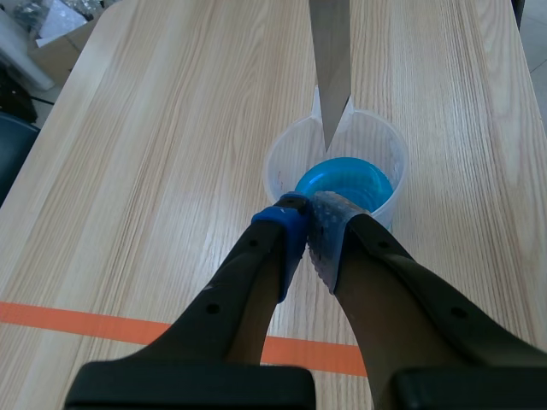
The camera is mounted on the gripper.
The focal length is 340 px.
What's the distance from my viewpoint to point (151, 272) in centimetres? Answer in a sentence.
That's 32.0 cm.
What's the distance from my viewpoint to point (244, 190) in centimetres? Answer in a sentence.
That's 33.2 cm.
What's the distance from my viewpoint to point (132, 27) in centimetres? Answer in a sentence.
That's 53.5 cm.
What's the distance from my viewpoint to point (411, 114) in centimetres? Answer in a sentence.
That's 31.9 cm.
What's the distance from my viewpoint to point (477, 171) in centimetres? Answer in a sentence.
That's 27.7 cm.
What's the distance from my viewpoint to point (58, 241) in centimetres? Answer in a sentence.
That's 37.2 cm.
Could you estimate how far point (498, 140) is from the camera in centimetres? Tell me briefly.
Approximately 28.3 cm.
